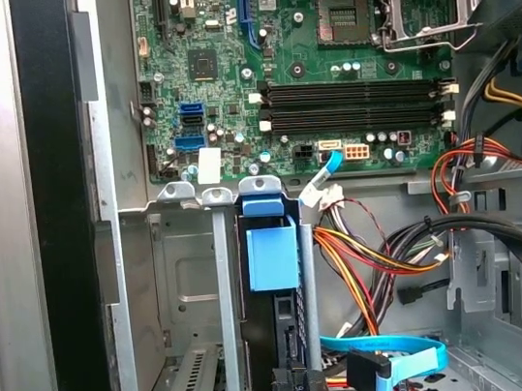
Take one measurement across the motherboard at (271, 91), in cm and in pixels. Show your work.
Real size ≈ 24.0 cm
Edges: (138, 91), (455, 91)
Apparent size = 455 - 138 = 317 px
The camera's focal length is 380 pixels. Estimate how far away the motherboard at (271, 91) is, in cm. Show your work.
Distance from the camera = focal length × real size / apparent size = 380 × 24.0 / 317 = 28.8 cm
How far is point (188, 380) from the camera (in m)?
0.253
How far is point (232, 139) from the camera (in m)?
0.295
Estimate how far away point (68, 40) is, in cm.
13.3
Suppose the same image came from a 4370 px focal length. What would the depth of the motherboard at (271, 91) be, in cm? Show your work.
Distance from the camera = focal length × real size / apparent size = 4370 × 24.0 / 317 = 330.9 cm
